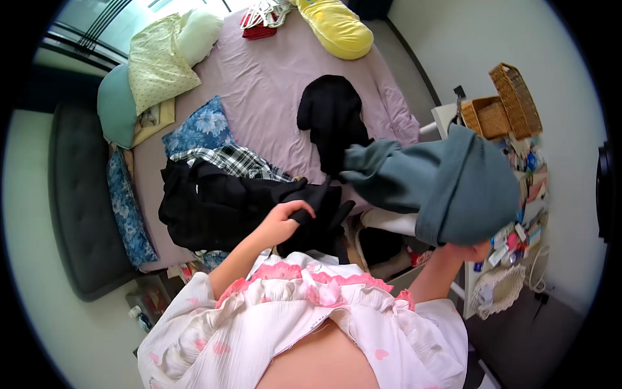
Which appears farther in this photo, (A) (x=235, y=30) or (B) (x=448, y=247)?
(A) (x=235, y=30)

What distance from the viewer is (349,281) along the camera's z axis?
0.285 meters

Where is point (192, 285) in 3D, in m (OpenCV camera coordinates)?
(-0.193, 0.150, 0.261)

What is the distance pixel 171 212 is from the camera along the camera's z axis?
667 mm

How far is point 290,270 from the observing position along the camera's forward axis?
10.25 inches

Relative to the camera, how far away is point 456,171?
208 millimetres

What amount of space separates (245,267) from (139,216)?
1.092 meters

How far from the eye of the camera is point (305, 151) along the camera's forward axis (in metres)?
0.886

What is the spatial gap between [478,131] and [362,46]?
0.634 metres

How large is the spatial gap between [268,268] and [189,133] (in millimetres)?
837

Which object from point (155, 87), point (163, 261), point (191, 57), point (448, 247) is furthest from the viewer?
point (163, 261)

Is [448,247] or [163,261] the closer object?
[448,247]

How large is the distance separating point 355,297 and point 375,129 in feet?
2.647

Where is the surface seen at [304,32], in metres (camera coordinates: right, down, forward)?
(-0.029, -0.860, 0.806)

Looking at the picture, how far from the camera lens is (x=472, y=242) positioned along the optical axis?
0.186 metres

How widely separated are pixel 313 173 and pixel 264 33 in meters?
0.811

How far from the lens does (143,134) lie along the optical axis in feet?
2.729

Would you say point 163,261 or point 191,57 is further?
point 163,261

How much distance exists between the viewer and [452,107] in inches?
21.61

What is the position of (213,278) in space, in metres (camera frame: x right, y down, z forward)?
(-0.185, 0.161, 0.326)

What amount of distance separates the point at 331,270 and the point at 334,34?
94.4 cm

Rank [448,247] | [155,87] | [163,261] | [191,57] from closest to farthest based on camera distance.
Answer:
1. [448,247]
2. [155,87]
3. [191,57]
4. [163,261]

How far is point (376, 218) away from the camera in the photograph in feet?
3.016
